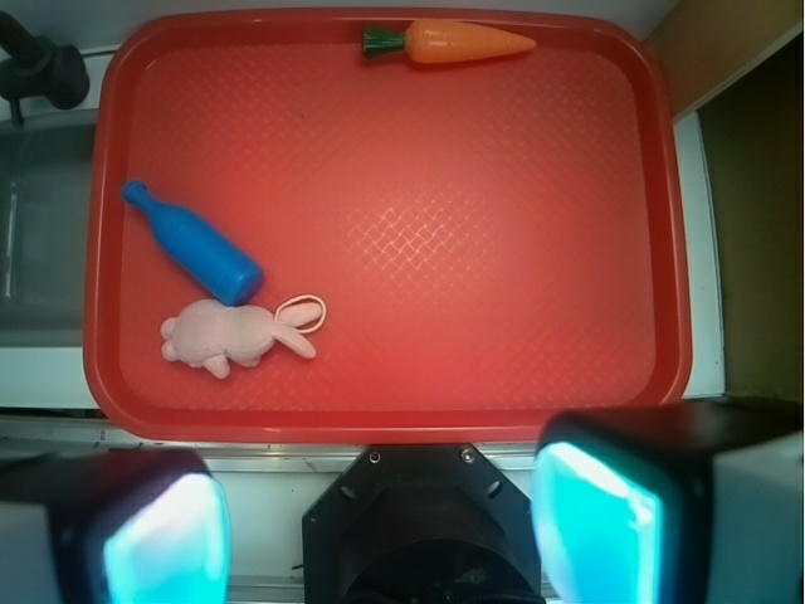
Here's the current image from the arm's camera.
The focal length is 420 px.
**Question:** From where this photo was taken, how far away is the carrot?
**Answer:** 0.281 meters

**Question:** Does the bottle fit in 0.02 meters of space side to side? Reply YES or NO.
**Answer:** NO

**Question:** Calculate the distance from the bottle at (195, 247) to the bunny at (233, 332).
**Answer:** 0.060 meters

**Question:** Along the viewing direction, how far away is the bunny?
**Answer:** 0.248 meters

